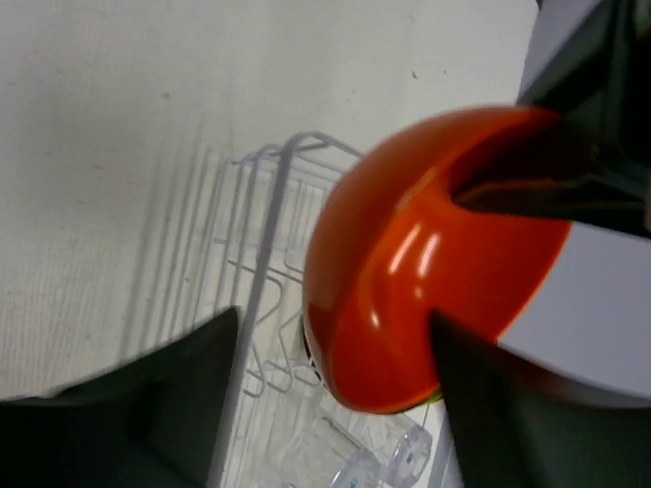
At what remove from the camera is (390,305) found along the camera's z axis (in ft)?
0.59

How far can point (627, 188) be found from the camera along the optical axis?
92 millimetres

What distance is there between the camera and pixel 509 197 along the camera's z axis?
12.7 centimetres

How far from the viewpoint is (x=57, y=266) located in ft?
0.82

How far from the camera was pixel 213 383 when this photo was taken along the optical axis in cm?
11.7

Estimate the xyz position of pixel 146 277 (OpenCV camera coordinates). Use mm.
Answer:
(-136, 19, 291)

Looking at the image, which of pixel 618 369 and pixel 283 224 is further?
pixel 618 369

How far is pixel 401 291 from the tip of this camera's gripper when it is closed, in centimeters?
4.5

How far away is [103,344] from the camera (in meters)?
0.28

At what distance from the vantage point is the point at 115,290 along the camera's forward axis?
0.908 feet

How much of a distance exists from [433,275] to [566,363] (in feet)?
1.76

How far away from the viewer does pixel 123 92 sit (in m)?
0.26

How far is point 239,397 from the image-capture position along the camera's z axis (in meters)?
0.37

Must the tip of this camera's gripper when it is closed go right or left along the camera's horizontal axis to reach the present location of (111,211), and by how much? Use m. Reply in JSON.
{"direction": "left", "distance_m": 0.147}

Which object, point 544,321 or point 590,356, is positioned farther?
point 544,321

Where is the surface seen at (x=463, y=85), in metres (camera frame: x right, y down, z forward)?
(0.175, -0.222, 0.536)

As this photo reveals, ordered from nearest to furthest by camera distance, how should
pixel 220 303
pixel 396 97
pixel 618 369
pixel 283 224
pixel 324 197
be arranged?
pixel 220 303, pixel 283 224, pixel 324 197, pixel 396 97, pixel 618 369

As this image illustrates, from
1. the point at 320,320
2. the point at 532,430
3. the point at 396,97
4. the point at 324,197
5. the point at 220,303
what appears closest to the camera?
the point at 532,430

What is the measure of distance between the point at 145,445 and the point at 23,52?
24.6cm

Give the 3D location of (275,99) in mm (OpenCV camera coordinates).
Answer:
(-49, -128, 337)

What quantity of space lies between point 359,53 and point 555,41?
1.482ft

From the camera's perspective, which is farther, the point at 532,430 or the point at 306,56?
the point at 306,56

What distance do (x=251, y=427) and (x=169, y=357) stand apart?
1.096 ft

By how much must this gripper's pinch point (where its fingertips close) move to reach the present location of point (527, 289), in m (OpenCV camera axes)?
(0.091, 0.000, 0.036)

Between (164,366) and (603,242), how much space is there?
0.65 metres

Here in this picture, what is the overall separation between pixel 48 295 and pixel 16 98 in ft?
0.38

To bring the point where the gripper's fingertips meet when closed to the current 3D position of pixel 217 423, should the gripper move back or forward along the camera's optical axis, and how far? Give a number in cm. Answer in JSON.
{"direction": "back", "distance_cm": 2.8}
